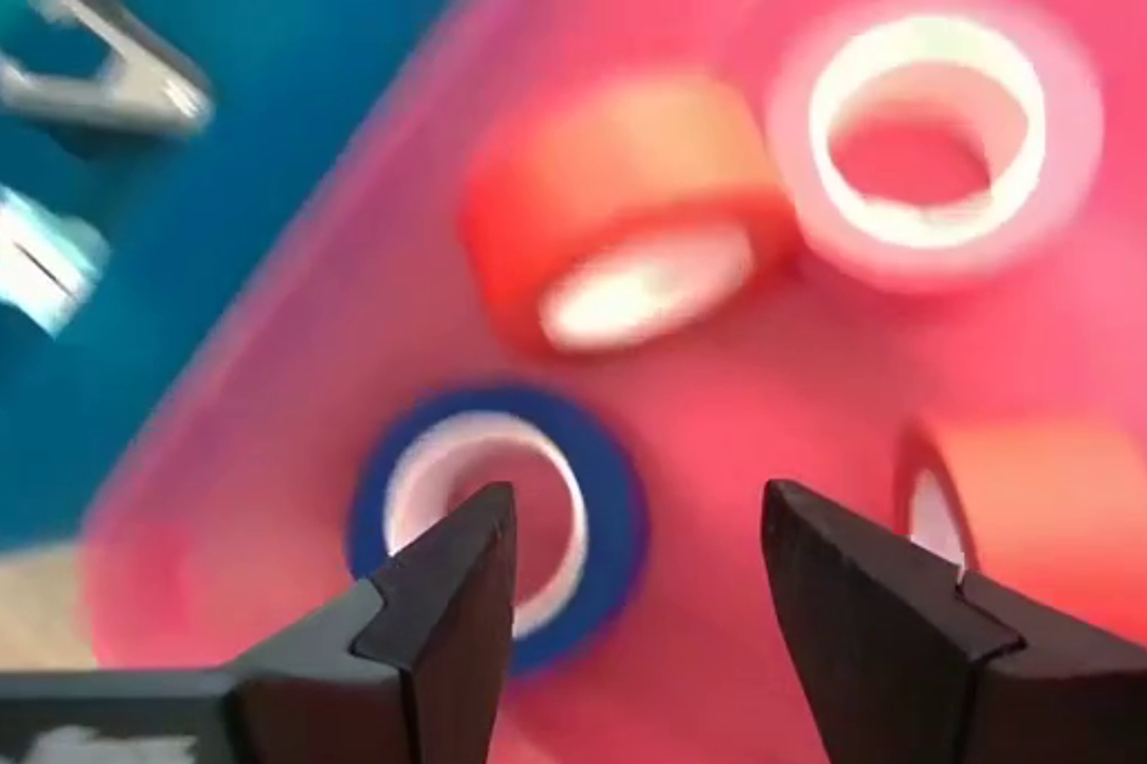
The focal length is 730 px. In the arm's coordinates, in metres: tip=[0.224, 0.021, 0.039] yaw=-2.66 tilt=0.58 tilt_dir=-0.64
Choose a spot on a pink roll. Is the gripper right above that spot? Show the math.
Pink roll: at (925, 130)
Going straight down, the gripper lands at: (704, 521)
Error right in the picture ≈ 0.051 m
Error up in the picture ≈ 0.087 m
Picture right, in the arm's axes = (cos(yaw), sin(yaw)) = (cos(-2.66), sin(-2.66)) = (-0.886, -0.463)
Picture up, in the arm's axes = (-sin(yaw), cos(yaw)) = (0.463, -0.886)
Move = error right × picture right + error up × picture up = 0.051 × (-0.886, -0.463) + 0.087 × (0.463, -0.886) = (-0.005, -0.101) m
New position = tip + move = (0.224, 0.021) + (-0.005, -0.101) = (0.219, -0.080) m
Length of the move = √((-0.005)² + (-0.101)²) = 0.101 m
Lined up (within 0.02 m)? 0.101 ≥ 0.02, so no
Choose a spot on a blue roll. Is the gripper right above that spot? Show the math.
Blue roll: at (611, 526)
Going straight down, the gripper lands at: (704, 521)
Error right in the picture ≈ -0.019 m
Error up in the picture ≈ -0.001 m
Picture right, in the arm's axes = (cos(yaw), sin(yaw)) = (cos(-2.66), sin(-2.66)) = (-0.886, -0.463)
Picture up, in the arm's axes = (-sin(yaw), cos(yaw)) = (0.463, -0.886)
Move = error right × picture right + error up × picture up = -0.019 × (-0.886, -0.463) + (-0.001) × (0.463, -0.886) = (0.016, 0.010) m
New position = tip + move = (0.224, 0.021) + (0.016, 0.010) = (0.240, 0.031) m
Length of the move = √(0.016² + 0.010²) = 0.019 m
Lined up (within 0.02 m)? 0.019 < 0.02, so yes
